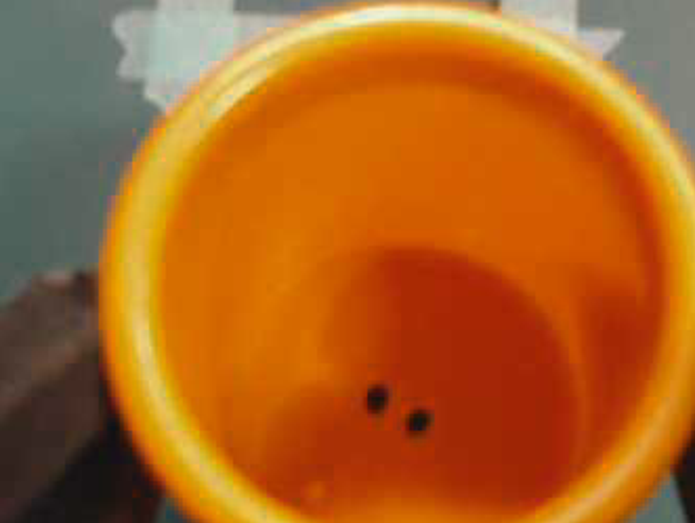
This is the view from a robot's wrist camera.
direct distance the cup located at [410, 303]–the spot at [515, 97] (cm): 4
depth at the cup located at [410, 303] (cm): 16
the spot at [565, 219] camera depth (cm): 14
the spot at [559, 177] distance from the spot at [504, 38] (cm): 2
depth reading for the spot at [504, 38] (cm): 13
foreground pick, the spot at [248, 183] vs the spot at [318, 414]: spot at [248, 183]
shallower of the spot at [9, 221] and the spot at [515, 97]: spot at [515, 97]
